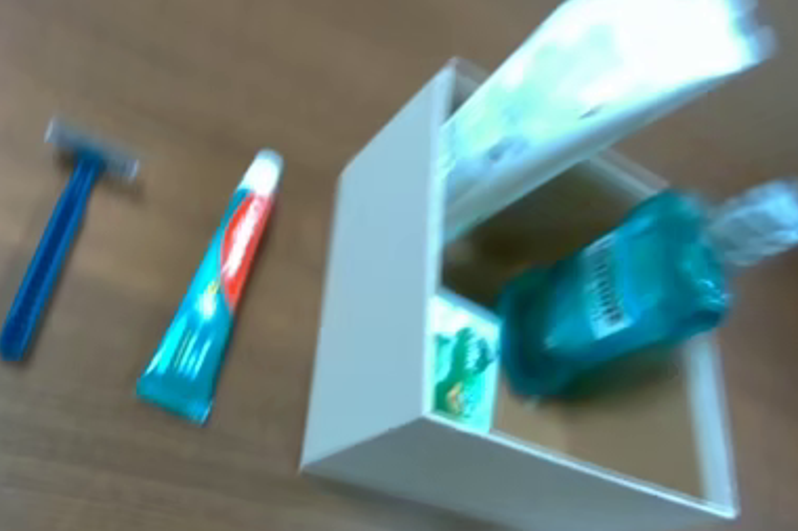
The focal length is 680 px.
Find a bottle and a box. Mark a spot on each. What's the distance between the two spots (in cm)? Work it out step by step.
Bottle: at (631, 294), depth ≈ 34.7 cm
Box: at (542, 464), depth ≈ 27.9 cm
Gap in the image plane ≈ 10.0 cm
Depth gap = 34.7 - 27.9 = 6.8 cm
Total distance = √(gap in the image plane² + depth gap²) = √(10.0² + 6.8²) = 12.1 cm
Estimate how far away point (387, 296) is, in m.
0.304
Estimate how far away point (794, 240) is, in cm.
29.6
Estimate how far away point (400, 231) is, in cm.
31.2
